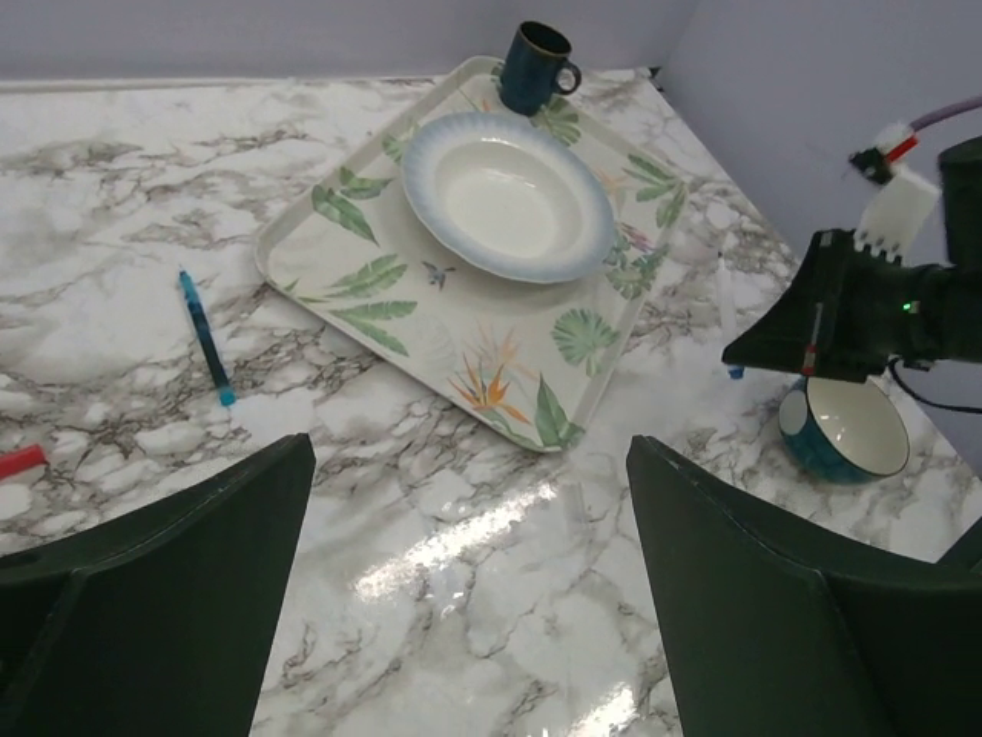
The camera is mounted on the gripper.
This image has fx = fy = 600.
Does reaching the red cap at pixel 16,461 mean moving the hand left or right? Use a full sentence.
From the hand's current position, the red cap at pixel 16,461 is to the left.
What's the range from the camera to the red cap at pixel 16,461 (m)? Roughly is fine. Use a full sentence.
Measured from the camera, the red cap at pixel 16,461 is 0.35m away.
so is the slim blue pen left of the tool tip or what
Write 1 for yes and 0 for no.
1
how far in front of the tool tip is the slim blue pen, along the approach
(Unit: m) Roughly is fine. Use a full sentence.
The slim blue pen lies ahead of the gripper tips, along the gripper axis, by 0.24m.
